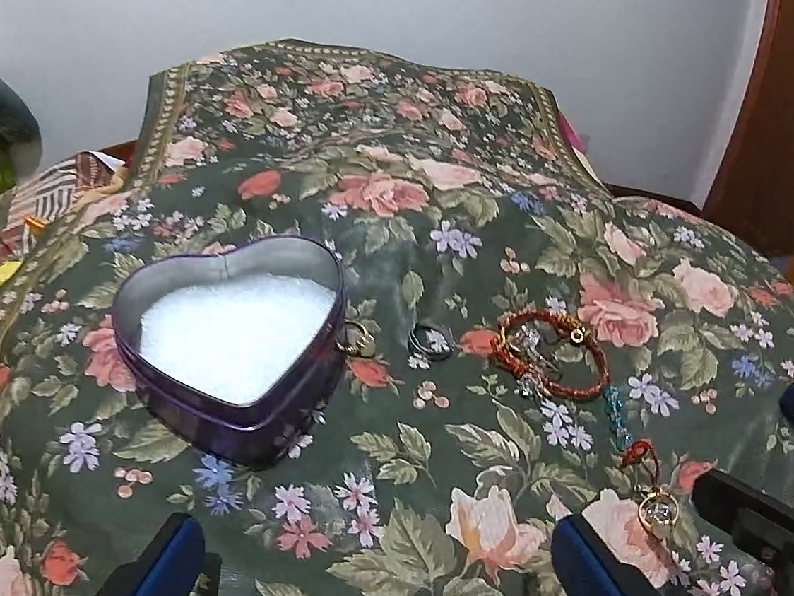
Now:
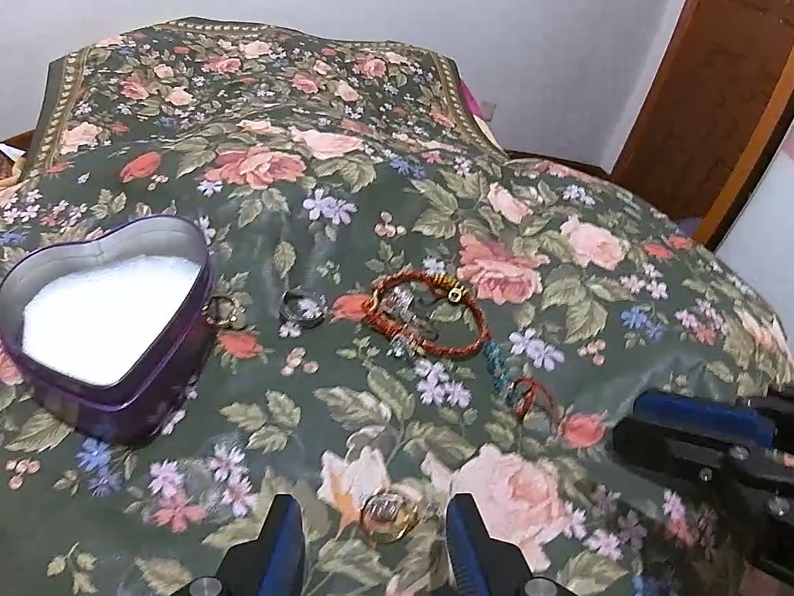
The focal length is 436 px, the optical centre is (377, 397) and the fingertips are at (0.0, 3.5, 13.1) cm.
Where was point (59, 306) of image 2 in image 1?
[181, 318]
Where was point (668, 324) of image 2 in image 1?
[775, 374]
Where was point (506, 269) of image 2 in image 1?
[623, 312]
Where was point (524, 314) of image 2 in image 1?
[642, 359]
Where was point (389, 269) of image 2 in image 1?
[514, 306]
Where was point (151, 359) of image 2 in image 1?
[288, 382]
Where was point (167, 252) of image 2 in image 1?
[293, 272]
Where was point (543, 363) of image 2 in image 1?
[659, 409]
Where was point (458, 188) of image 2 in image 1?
[576, 226]
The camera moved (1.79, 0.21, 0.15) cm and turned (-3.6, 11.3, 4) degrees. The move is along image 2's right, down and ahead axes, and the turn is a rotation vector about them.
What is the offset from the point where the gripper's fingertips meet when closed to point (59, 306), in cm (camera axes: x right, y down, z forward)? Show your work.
In image 1: (181, 318)
Lens distortion: too large to triangulate
Depth ≈ 14.3 cm
Right of the camera ≈ -13.3 cm
Down from the camera ≈ -3.8 cm
From the fingertips = (right, down, depth) − fingertips = (-13.3, -3.8, 14.3) − (0.0, 3.5, 13.1) = (-13.3, -7.3, 1.2) cm
If I closed now, would that point be between the fingertips? no
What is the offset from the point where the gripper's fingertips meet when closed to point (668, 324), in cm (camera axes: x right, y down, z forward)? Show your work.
In image 1: (775, 374)
Lens distortion: too large to triangulate
Depth ≈ 18.8 cm
Right of the camera ≈ 15.2 cm
Down from the camera ≈ -3.8 cm
From the fingertips = (right, down, depth) − fingertips = (15.2, -3.8, 18.8) − (0.0, 3.5, 13.1) = (15.2, -7.3, 5.7) cm
If I closed now, would that point be between the fingertips? no
